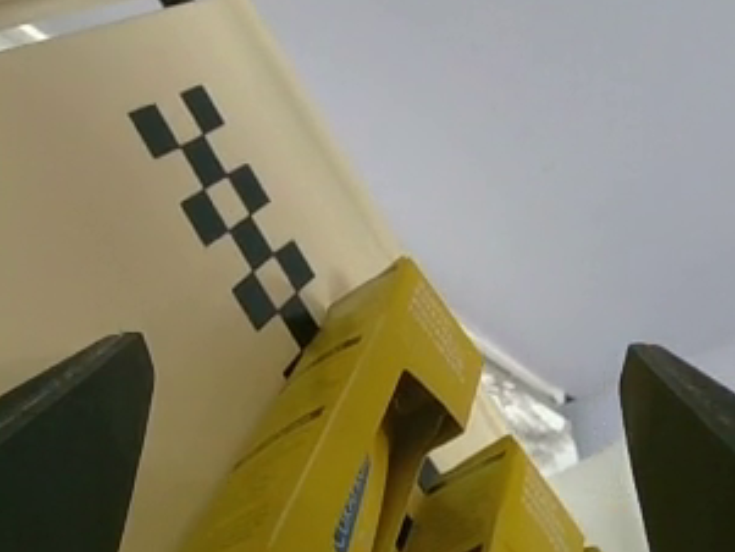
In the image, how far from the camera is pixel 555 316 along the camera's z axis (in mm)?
919

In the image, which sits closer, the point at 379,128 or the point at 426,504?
the point at 426,504

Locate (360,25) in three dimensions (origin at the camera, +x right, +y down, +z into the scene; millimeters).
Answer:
(-4, -158, 602)

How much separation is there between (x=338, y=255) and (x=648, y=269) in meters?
0.641

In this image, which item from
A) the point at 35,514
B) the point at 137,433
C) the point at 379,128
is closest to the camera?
the point at 35,514

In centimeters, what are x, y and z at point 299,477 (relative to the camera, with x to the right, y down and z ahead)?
(-1.2, 3.7, 17.7)

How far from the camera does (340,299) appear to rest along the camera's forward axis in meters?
0.268

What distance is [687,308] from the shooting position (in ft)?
3.053

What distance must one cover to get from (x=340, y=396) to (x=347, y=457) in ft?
0.046

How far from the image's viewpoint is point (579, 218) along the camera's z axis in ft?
2.599

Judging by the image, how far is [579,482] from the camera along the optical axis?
669 mm

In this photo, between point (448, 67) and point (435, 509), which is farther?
point (448, 67)

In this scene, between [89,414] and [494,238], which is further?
[494,238]

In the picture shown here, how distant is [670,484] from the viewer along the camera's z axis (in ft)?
0.396

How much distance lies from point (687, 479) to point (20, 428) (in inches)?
3.10

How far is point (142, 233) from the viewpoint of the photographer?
0.215m

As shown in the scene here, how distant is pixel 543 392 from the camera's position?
100.5 cm

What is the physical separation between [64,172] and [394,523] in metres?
0.108

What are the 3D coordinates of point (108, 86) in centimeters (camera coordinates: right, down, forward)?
(-6.0, -4.4, 22.5)

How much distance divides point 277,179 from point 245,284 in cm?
4.4

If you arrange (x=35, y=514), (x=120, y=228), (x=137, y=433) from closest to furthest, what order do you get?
1. (x=35, y=514)
2. (x=137, y=433)
3. (x=120, y=228)

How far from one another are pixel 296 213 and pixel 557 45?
410mm

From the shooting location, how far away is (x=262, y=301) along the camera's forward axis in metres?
0.241
